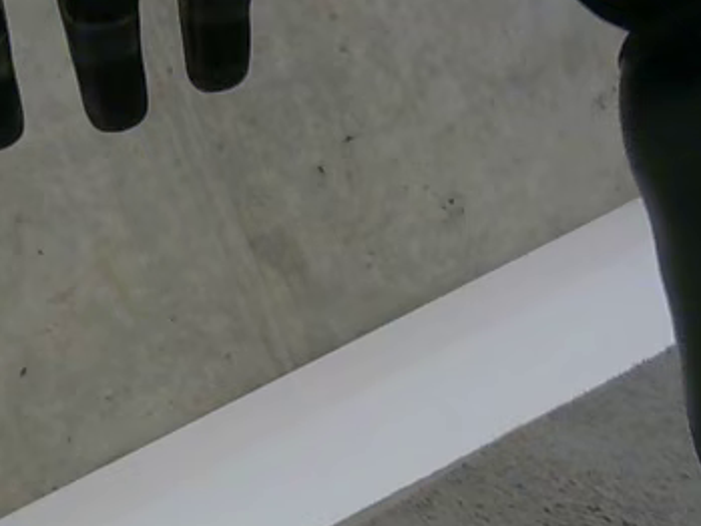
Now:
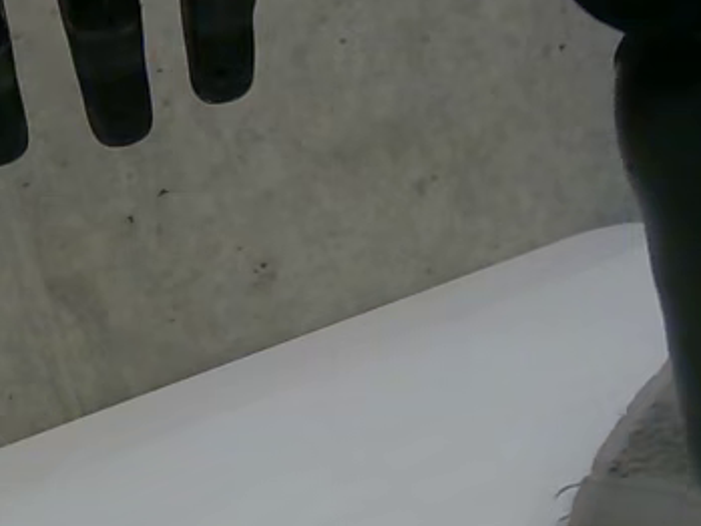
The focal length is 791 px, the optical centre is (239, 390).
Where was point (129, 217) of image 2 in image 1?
[319, 167]
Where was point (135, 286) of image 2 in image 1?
[331, 235]
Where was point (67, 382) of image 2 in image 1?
[276, 336]
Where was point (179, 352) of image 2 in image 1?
[379, 296]
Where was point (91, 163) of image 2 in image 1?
[278, 118]
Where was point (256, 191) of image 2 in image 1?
[438, 126]
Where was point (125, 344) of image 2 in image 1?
[327, 293]
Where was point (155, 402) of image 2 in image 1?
[367, 346]
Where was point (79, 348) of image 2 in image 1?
[285, 302]
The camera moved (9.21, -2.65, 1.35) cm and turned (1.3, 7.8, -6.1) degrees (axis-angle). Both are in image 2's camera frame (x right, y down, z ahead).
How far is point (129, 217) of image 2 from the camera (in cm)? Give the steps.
Same point in image 1: (319, 167)
Lens distortion: small
With the camera's turn undone = (319, 167) rotated by (-1.3, -7.8, 6.1) degrees = (233, 192)
Parallax in x = 233 - 129 = 104 px
Pixels from centre = 233 - 239 = -6 px
Depth = (focal length * move right - pixels from centre * move ahead) / parallax = (791 * 9.21 - (-6) * 1.35) / 104 = (7285.11 - (-8.1)) / 104 = 7293.21 / 104 = 70.1 cm
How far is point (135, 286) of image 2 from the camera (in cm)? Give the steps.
Same point in image 1: (331, 235)
Lens distortion: small
With the camera's turn undone = (331, 235) rotated by (-1.3, -7.8, 6.1) degrees = (238, 260)
Parallax in x = 238 - 135 = 103 px
Pixels from centre = 238 - 239 = -1 px
Depth = (focal length * move right - pixels from centre * move ahead) / parallax = (791 * 9.21 - (-1) * 1.35) / 103 = (7285.11 - (-1.35)) / 103 = 7286.46 / 103 = 70.7 cm
